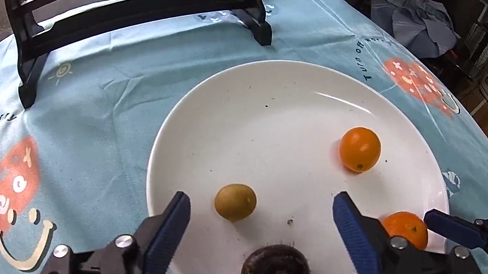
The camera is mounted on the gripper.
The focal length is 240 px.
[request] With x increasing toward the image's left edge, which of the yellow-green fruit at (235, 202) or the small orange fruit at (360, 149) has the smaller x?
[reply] the small orange fruit
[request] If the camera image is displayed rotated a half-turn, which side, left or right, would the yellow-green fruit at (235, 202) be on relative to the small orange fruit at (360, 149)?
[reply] right
